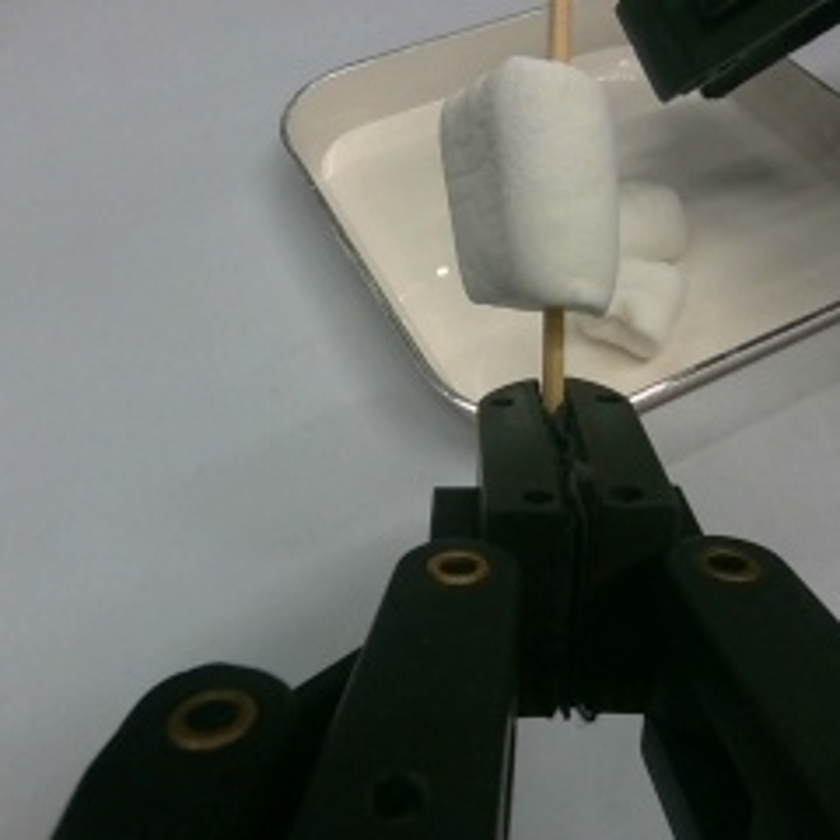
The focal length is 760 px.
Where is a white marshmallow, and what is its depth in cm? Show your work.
Position in the image: (523, 124)
Endpoints: (530, 61), (530, 309)
Size in pixels = 309 - 61 = 248 px
Real size ≈ 3.0 cm
Depth = focal length * real size / size in pixels = 760 * 3.0 / 248 = 9.2 cm
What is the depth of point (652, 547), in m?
0.076
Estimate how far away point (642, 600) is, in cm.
7.7
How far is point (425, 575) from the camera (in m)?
0.070
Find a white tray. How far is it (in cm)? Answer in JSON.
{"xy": [824, 208], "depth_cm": 22.0}
